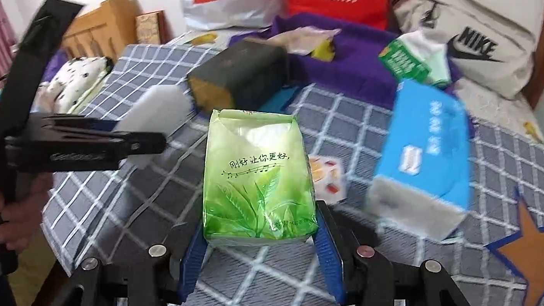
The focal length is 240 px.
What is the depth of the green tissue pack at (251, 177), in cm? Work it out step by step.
Actual span ~ 5.4 cm
Opposite edges: (203, 177), (312, 177)
Span in the image = 312 - 203 = 109 px
Distance = focal length * actual span / span in the image = 240 * 5.4 / 109 = 11.9 cm
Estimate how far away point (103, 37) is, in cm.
90.0
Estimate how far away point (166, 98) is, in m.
0.20
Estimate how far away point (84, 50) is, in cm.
109.1
